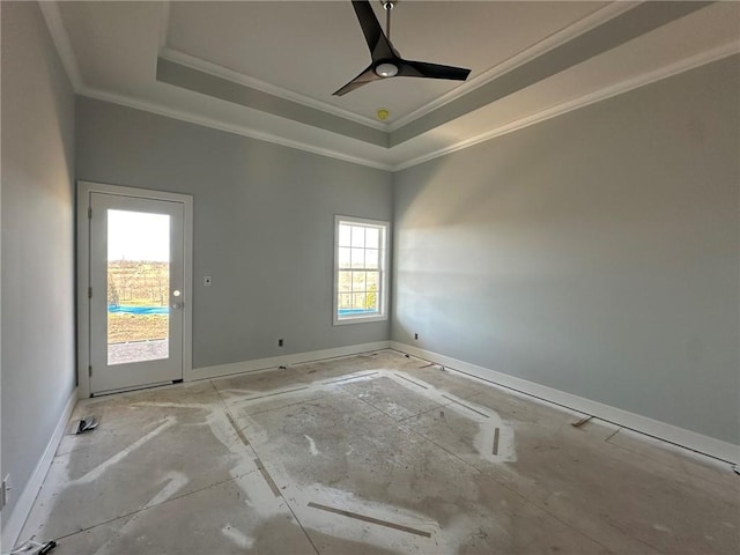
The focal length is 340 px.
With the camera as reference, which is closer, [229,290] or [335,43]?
[335,43]

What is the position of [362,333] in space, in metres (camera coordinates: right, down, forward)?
(-0.12, 0.92, 5.53)

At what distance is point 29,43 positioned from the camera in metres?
2.02

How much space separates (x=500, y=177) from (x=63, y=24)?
14.0 ft

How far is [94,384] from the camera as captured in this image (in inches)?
137

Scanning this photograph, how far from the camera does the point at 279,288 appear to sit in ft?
15.3

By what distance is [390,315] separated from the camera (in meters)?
5.86

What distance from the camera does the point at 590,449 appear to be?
8.90ft

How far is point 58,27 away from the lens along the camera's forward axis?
2482 mm

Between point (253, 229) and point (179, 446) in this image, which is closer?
point (179, 446)

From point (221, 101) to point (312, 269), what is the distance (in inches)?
93.2

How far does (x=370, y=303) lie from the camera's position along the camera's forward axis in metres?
5.80

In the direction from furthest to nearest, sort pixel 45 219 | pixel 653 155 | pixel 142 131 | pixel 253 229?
pixel 253 229, pixel 142 131, pixel 653 155, pixel 45 219

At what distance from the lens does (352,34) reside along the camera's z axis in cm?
297

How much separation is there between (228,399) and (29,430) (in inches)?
65.8

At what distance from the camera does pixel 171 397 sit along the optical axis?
3539 millimetres

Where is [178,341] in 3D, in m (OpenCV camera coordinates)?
(-2.24, 0.75, 3.94)

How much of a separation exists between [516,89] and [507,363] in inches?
118

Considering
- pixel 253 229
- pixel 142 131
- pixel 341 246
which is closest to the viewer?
pixel 142 131

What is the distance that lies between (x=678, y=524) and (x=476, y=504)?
44.2 inches

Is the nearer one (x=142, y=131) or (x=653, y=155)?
(x=653, y=155)

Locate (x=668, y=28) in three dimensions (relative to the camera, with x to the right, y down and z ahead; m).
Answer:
(2.13, -1.77, 2.39)

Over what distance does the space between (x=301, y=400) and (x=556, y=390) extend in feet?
8.96
